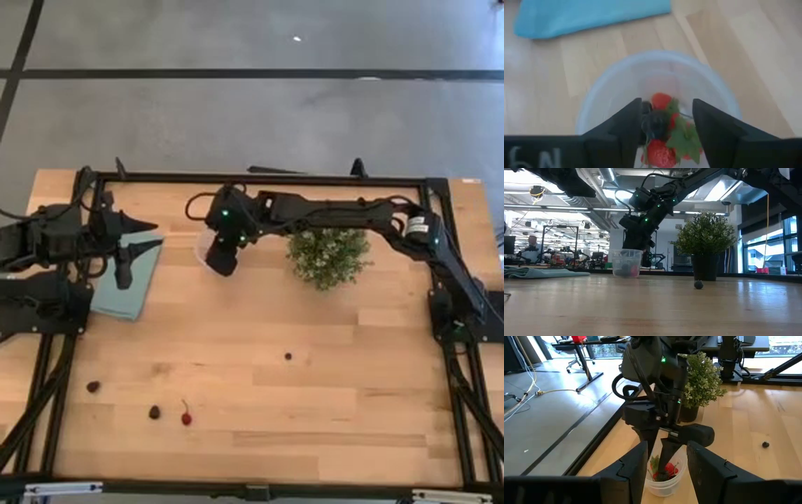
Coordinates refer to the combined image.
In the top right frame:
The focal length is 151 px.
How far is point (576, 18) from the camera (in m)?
0.202
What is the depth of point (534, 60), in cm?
20.7
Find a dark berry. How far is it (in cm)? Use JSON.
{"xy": [656, 122], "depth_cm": 14.0}
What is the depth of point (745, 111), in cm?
16.3
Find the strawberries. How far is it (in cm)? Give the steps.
Position in the image: (661, 100)
Edges: (650, 100), (670, 100)
Apparent size = 670 - 650 = 20 px
Real size ~ 2.1 cm
Distance from the camera = focal length * real size / apparent size = 151 * 2.1 / 20 = 15.9 cm
